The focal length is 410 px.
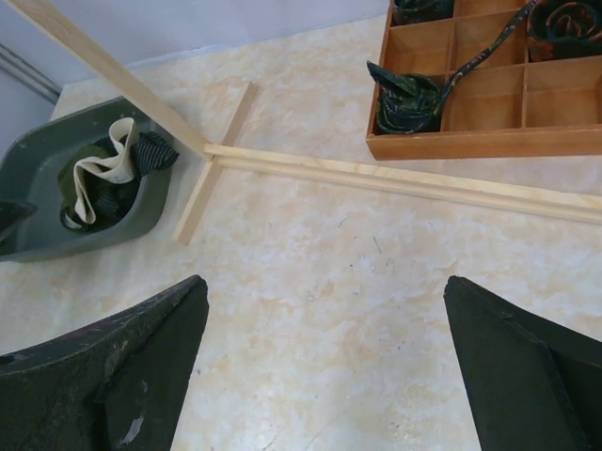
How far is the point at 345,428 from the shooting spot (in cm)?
41.6

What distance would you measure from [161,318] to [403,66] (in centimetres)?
53.0

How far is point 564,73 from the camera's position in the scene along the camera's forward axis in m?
0.421

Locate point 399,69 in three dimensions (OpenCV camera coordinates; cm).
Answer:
(13.5, -21.3, 54.6)

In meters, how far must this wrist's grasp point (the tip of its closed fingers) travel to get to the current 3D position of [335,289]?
0.337

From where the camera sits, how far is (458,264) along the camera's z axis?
42.7cm

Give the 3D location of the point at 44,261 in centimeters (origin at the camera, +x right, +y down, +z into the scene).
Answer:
(-43.1, 6.2, 72.7)

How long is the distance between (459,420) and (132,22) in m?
0.794

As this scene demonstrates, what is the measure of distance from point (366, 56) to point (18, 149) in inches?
25.66

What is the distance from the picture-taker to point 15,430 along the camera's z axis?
2.48 inches

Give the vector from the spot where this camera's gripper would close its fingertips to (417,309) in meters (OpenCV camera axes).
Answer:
(0.115, 0.070, 0.280)

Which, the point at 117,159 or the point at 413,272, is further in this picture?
the point at 117,159

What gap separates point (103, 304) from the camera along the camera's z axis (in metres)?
0.631

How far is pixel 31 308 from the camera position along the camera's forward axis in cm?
69.6

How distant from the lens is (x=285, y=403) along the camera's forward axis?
45.4 cm

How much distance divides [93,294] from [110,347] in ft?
2.060

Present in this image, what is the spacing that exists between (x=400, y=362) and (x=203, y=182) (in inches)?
14.59

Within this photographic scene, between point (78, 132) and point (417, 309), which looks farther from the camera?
point (78, 132)

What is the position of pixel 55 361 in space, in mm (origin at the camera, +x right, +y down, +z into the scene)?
(-43, 24, 76)

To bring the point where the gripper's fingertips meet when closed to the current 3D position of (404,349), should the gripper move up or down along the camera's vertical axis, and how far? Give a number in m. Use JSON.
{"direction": "down", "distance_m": 0.109}

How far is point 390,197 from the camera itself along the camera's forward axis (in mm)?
492

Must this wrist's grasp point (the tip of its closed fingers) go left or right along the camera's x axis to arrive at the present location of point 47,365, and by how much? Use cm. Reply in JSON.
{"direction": "left", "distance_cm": 5.4}

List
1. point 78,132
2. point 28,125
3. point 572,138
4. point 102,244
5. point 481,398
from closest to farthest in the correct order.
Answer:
1. point 481,398
2. point 572,138
3. point 102,244
4. point 78,132
5. point 28,125

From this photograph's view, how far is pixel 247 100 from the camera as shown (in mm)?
651

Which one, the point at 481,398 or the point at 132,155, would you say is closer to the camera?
the point at 481,398

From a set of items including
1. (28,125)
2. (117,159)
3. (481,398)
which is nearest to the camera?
(481,398)

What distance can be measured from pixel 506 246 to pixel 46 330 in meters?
0.674
